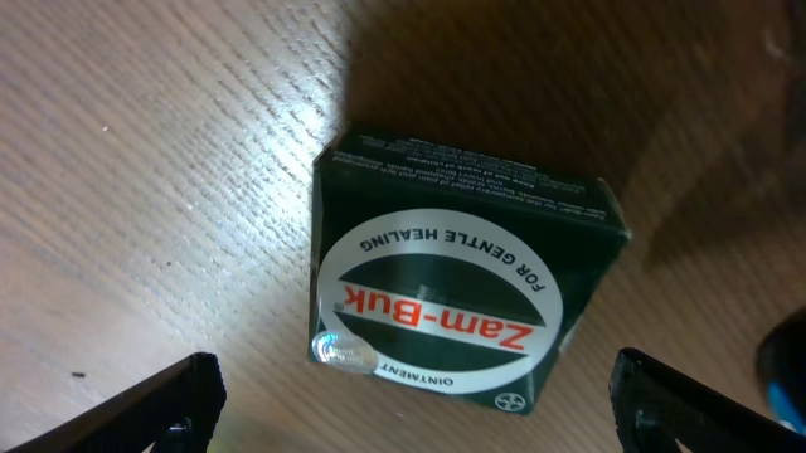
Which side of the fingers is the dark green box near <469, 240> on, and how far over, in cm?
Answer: 1.3 cm to the right
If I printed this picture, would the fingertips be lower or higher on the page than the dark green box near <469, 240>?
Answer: lower
